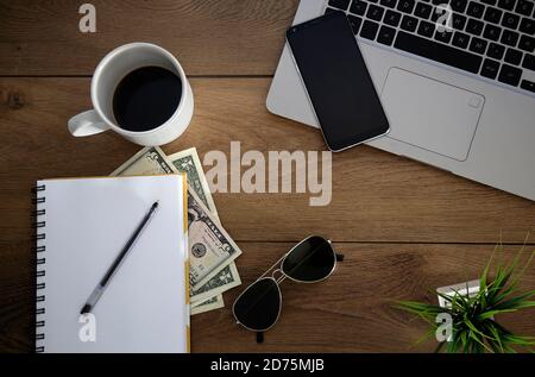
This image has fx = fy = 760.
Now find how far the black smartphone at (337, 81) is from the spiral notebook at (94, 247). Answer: Approximately 32.5 centimetres
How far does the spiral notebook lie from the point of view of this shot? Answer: Approximately 82.7 centimetres
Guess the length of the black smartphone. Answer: Approximately 14.7 centimetres
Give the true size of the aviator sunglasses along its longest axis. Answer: Approximately 13.5 centimetres
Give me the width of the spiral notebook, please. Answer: Approximately 18.7 centimetres
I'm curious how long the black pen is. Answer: Approximately 14.5 centimetres
